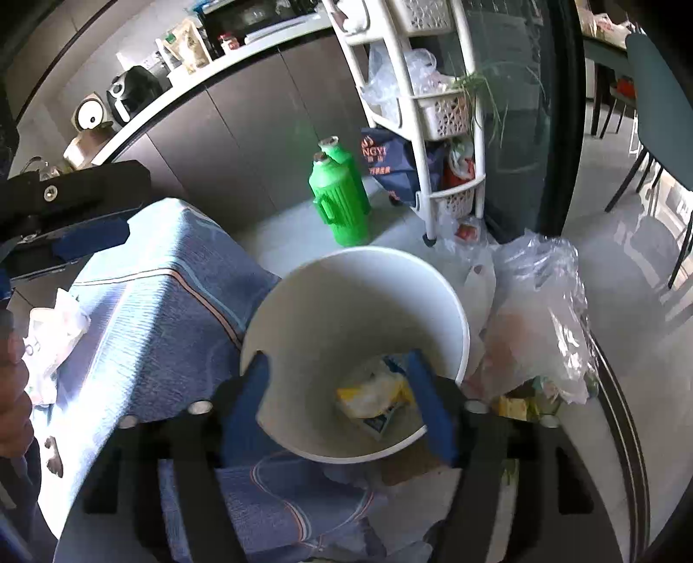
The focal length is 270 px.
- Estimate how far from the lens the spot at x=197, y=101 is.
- 71 centimeters
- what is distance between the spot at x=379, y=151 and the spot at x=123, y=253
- 73 centimeters
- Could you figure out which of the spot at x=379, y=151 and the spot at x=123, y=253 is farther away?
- the spot at x=379, y=151
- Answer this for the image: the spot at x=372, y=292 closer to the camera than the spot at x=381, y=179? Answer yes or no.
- yes
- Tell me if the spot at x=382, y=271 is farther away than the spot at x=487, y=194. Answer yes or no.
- no
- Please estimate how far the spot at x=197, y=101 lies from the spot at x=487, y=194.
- 110 centimeters
